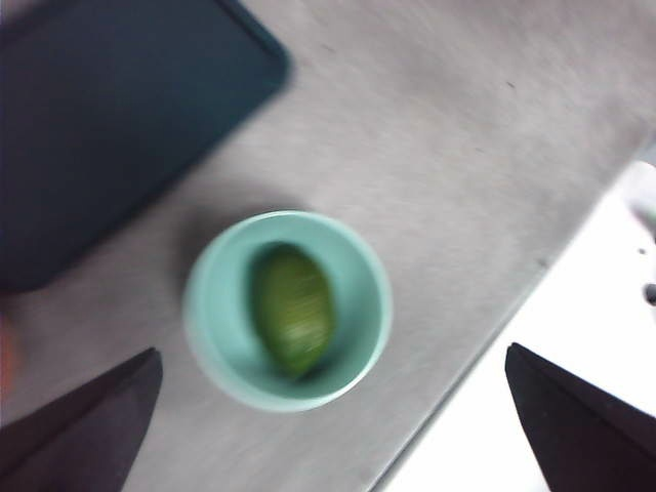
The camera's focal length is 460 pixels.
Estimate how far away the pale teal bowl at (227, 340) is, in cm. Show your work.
Real size ~ 12.2 cm
Edge pixels: (287, 211), (287, 410)
Size in the image = 410 - 211 = 199 px
Depth = focal length * real size / size in the image = 460 * 12.2 / 199 = 28.2 cm
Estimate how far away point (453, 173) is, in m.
0.388
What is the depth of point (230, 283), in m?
0.314
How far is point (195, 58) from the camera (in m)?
0.359
